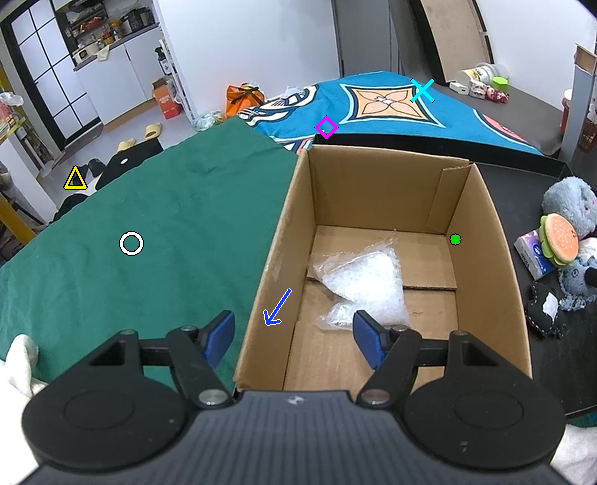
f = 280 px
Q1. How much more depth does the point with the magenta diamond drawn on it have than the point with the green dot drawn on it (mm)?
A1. Just about 209 mm.

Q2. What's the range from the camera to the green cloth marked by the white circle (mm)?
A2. About 356 mm.

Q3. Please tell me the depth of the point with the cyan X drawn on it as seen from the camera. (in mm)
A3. Somewhere near 472 mm.

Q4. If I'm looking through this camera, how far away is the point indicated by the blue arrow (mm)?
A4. 150 mm from the camera.

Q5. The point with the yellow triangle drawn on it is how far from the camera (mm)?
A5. About 1416 mm from the camera.

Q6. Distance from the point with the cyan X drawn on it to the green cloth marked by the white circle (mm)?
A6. I'd say 616 mm.

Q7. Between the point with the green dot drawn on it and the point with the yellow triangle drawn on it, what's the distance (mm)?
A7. The distance is about 2090 mm.

